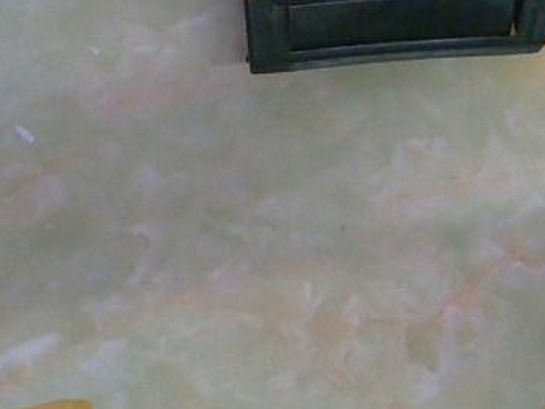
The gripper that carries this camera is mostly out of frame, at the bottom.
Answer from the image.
the black plastic bin seen at (400,29) side-to-side offset from the gripper axis	3.1 centimetres right
end effector advance needed to reach the black plastic bin seen at (400,29)	16.7 centimetres
